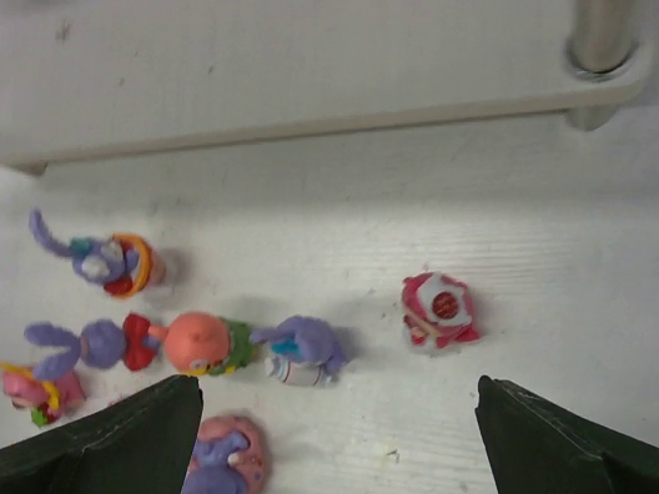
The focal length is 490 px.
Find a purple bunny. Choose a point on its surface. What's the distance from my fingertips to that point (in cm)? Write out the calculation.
Where the fingertips would meet: pixel (329, 357), depth ~ 14.9 cm
Purple bunny: pixel (301, 339), depth ~ 26.9 cm
Ahead = object depth - fingertip depth = 26.9 - 14.9 = 12.0 cm
Right of the fingertips ~ -1.8 cm
Down from the fingertips ~ 0.6 cm
Distance = sqrt(ahead**2 + right**2 + down**2) = sqrt(12.0**2 + (-1.8)**2 + 0.6**2) = 12.1 cm
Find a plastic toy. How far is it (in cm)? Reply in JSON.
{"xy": [230, 465], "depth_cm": 32.0}
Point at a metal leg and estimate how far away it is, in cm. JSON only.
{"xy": [600, 48], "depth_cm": 19.4}
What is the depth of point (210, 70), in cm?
29.3
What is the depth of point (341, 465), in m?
0.316
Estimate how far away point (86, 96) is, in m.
0.335
